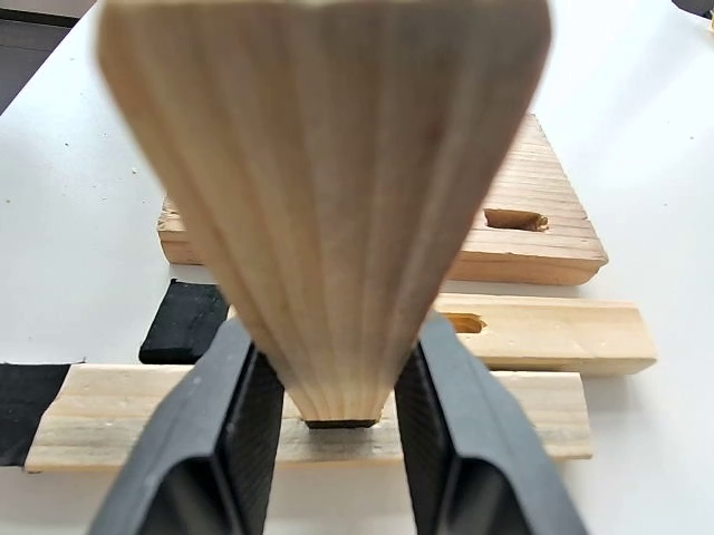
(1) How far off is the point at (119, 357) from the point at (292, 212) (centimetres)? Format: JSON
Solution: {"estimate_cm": 13.4}
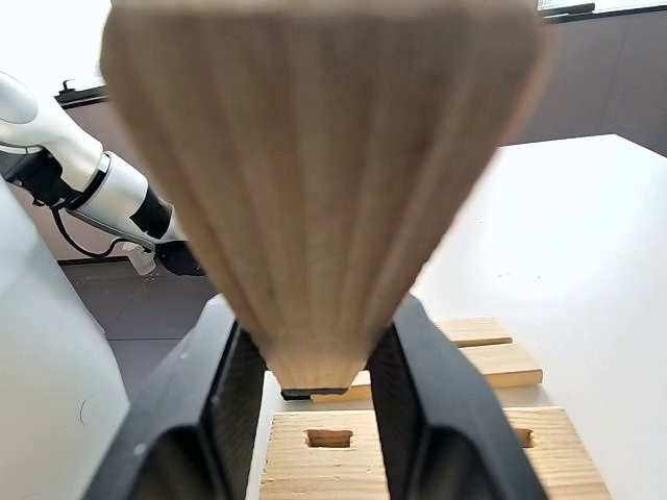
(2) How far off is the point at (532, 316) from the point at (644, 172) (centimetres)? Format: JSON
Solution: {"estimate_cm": 44.5}
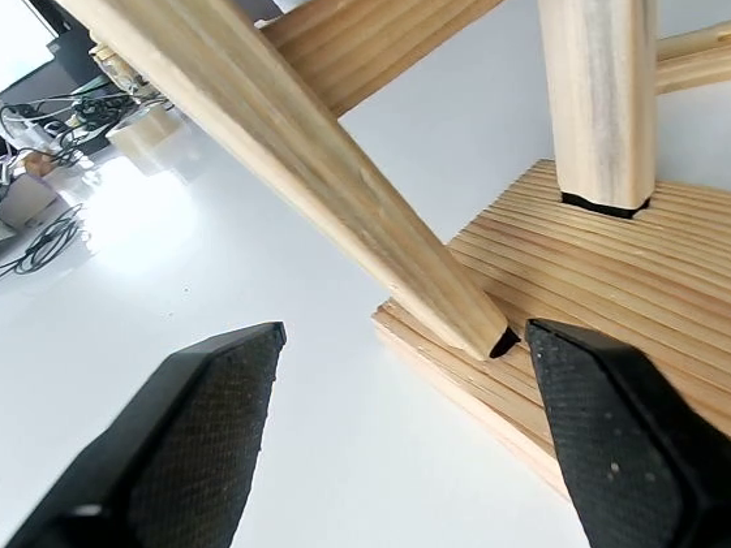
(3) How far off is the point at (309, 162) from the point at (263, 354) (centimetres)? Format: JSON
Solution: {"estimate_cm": 4.7}
